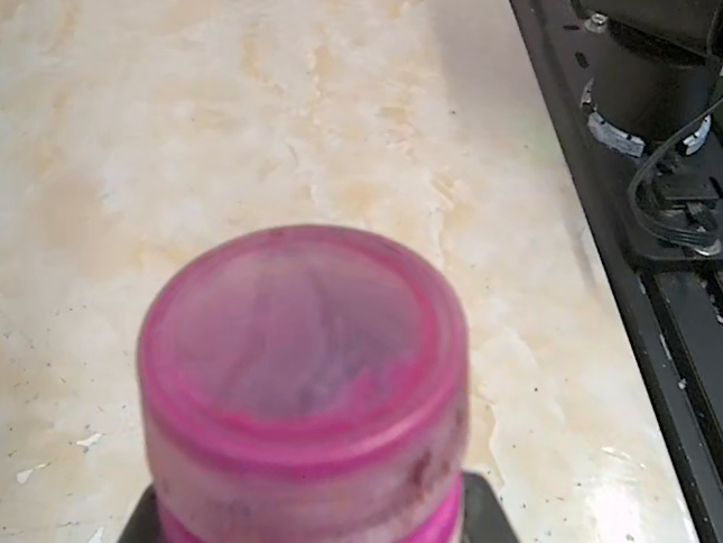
Input: From this vantage point, how far off is the lid at [299, 353]? Use a full sentence.
Output: The range from the camera to the lid at [299, 353] is 76 millimeters.
Input: From this vantage point, how far off is point [12, 296]? Use a full sentence.
Output: The range from the camera to point [12, 296] is 382 millimeters.
Input: From this vantage point, how far off is point [522, 44]? Use a full sentence.
Output: The range from the camera to point [522, 44] is 524 millimeters.
Input: From this vantage point, how far off is point [9, 283]? Use a full sentence.
Output: The range from the camera to point [9, 283] is 385 millimeters.
Input: From this vantage point, how far off is point [365, 448]? Use a full sentence.
Output: The range from the camera to point [365, 448] is 69 millimeters.
Input: From this vantage point, how far off is point [409, 140]? Use a full sentence.
Output: The range from the camera to point [409, 140] is 459 millimeters.
